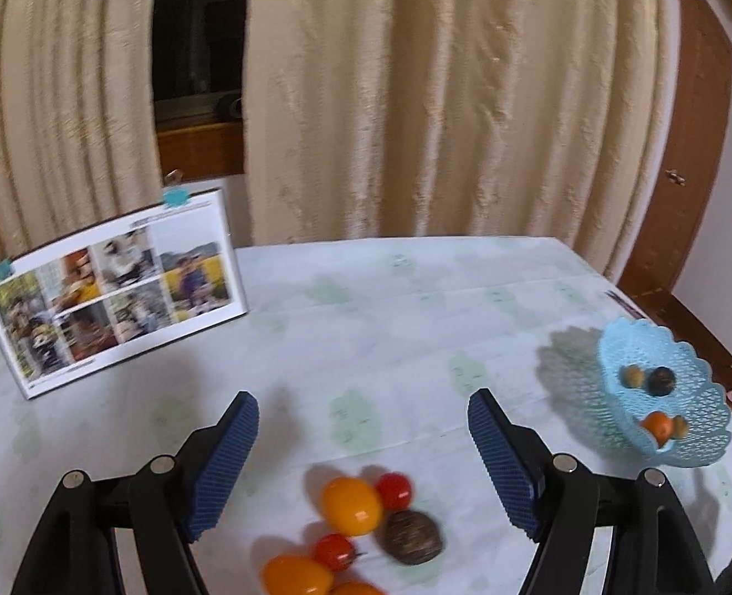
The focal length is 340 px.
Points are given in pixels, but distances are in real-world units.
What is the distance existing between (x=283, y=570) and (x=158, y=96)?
0.916 m

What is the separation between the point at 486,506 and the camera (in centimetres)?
20.9

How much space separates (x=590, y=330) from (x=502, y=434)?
0.408 meters

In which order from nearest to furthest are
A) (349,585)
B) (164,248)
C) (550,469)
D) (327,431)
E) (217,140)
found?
(550,469), (349,585), (327,431), (164,248), (217,140)

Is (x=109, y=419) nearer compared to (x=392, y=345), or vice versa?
(x=109, y=419)

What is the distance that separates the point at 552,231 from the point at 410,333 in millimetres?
758

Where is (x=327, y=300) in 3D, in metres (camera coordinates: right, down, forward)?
(-0.045, 0.003, 0.398)

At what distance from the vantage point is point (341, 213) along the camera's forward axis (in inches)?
25.12

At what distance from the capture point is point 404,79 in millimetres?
568

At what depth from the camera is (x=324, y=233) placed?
2.258ft

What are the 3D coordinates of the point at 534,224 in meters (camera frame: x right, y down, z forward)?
(0.456, -0.199, 0.831)

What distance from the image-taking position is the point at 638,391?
0.296 metres

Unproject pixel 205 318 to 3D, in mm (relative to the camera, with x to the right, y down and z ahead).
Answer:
(-173, 22, 339)

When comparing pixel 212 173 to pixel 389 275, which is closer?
pixel 389 275

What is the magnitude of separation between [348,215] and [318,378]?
0.396 m

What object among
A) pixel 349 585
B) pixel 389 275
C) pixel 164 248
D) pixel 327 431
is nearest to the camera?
pixel 349 585

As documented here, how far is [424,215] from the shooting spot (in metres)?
0.677

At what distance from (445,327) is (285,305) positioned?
7.23 inches

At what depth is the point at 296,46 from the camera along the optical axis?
48.0 cm

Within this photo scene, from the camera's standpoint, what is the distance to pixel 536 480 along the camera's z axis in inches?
2.55

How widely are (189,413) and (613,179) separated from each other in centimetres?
111.3

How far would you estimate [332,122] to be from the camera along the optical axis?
55.1 centimetres

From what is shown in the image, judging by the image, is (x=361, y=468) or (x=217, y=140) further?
(x=217, y=140)
